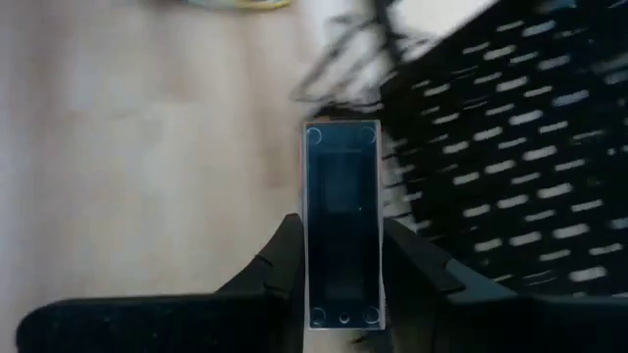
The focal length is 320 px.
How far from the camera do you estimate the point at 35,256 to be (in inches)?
5.79

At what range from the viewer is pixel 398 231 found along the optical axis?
0.300ft

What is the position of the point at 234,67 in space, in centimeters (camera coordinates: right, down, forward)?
(-6.8, -8.8, 25.3)

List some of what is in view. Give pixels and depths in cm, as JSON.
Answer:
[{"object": "dark flat oblong case", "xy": [341, 197], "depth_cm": 9.5}]

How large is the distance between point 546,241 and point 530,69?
0.369ft

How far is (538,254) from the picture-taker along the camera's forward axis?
0.204 meters

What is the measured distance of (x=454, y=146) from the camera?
0.244 metres

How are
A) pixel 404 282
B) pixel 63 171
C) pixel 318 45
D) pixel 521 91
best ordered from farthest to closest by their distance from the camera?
1. pixel 318 45
2. pixel 521 91
3. pixel 63 171
4. pixel 404 282

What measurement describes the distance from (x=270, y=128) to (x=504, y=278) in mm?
203

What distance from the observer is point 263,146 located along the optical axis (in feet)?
0.804

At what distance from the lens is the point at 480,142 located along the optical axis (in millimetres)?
231

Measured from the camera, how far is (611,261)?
0.587 ft

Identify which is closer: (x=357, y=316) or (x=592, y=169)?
(x=357, y=316)

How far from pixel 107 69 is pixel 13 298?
0.433 feet

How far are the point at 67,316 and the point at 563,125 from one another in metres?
0.245

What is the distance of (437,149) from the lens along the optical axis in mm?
255

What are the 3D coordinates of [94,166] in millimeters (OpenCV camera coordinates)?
(-123, -7, 173)

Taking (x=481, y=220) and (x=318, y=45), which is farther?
(x=318, y=45)
